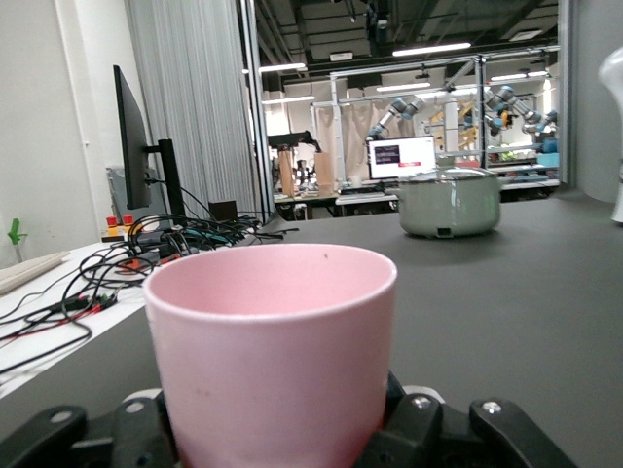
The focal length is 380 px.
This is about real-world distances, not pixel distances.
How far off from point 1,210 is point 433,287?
2.718 metres

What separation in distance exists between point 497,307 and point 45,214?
8.576 ft

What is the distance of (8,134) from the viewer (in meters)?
2.205

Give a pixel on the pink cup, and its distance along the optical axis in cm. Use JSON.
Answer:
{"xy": [271, 362], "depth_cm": 8.2}

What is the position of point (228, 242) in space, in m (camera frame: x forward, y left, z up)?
(1.113, 0.254, -0.012)

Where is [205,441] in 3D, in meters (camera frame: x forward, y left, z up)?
(0.092, 0.027, -0.050)

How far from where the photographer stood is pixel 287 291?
14.6cm

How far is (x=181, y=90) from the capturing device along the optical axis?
2.604 metres

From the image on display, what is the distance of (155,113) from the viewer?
2.650 metres

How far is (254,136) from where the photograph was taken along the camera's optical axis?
1530 mm

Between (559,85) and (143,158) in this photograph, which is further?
(559,85)

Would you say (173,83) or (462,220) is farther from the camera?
(173,83)

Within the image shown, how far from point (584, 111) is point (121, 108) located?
1.475 meters

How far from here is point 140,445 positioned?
89 millimetres

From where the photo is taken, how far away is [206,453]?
0.093m

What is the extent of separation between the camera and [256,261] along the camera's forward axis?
0.471 feet

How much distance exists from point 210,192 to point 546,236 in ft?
7.511

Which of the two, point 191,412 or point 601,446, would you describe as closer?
point 191,412
